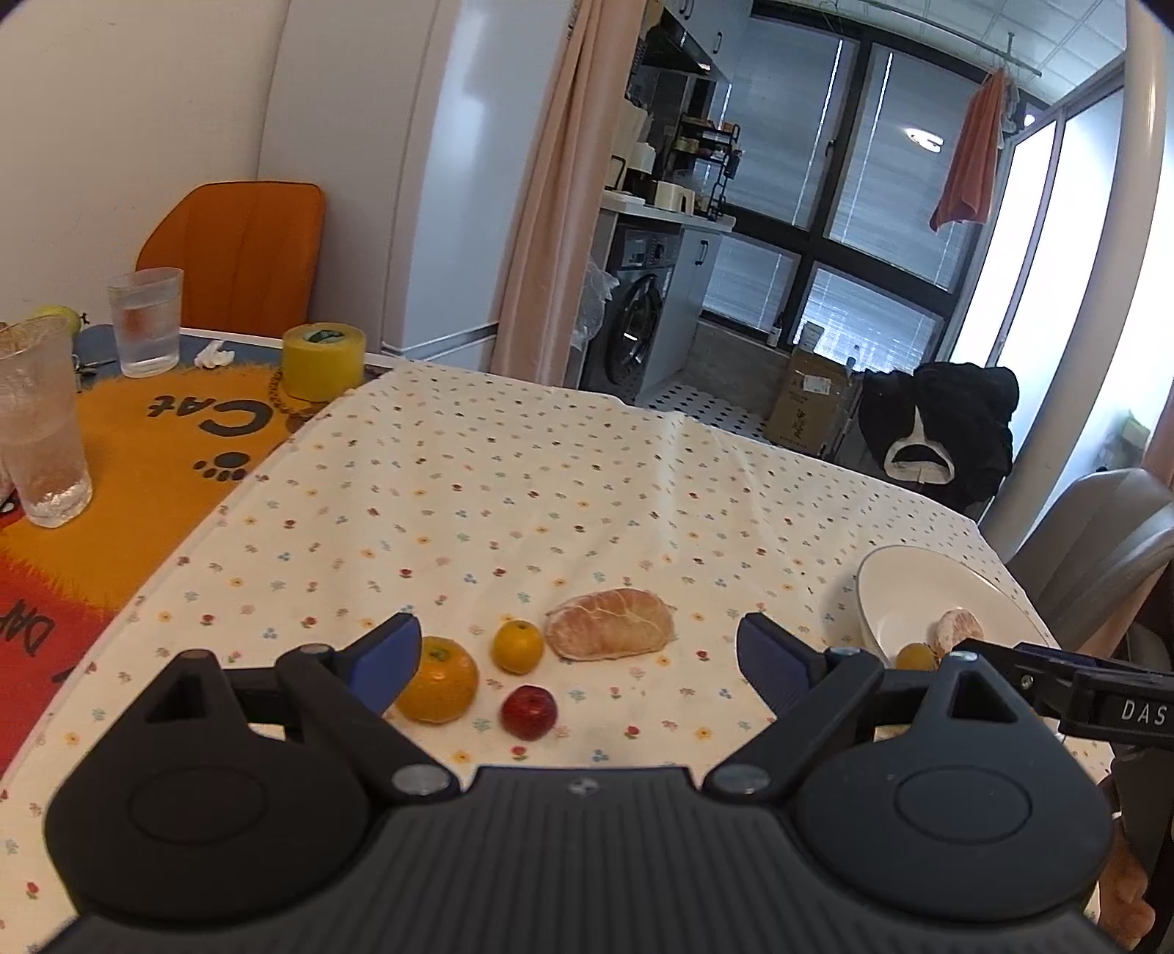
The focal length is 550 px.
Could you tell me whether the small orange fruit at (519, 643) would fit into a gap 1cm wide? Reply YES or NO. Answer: NO
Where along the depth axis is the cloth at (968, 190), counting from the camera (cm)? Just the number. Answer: 140.4
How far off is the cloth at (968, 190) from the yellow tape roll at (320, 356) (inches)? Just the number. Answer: 84.9
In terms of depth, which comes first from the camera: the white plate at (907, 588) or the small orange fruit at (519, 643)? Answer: small orange fruit
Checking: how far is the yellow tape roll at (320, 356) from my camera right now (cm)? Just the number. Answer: 42.1
